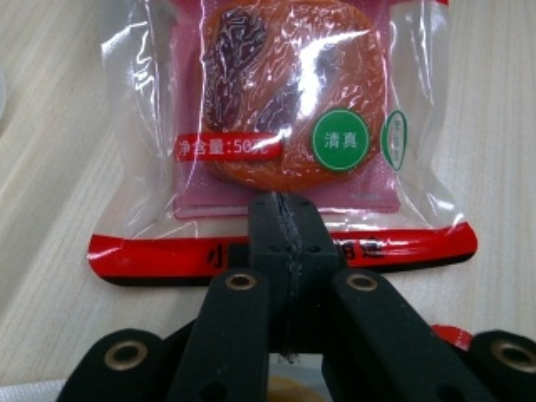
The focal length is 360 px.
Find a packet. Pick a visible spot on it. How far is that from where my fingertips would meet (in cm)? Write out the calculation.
Where the fingertips would meet: pixel (279, 221), depth: about 11.2 cm
Packet: pixel (277, 96), depth: about 8.7 cm
Ahead = object depth - fingertip depth = 8.7 - 11.2 = -2.5 cm
Right of the fingertips: about -0.3 cm
Down from the fingertips: about -3.2 cm
Distance = sqrt(ahead^2 + right^2 + down^2) = sqrt((-2.5)^2 + (-0.3)^2 + (-3.2)^2) = 4.1 cm
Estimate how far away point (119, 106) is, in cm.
12.6
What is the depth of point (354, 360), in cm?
6.0
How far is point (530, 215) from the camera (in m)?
0.125
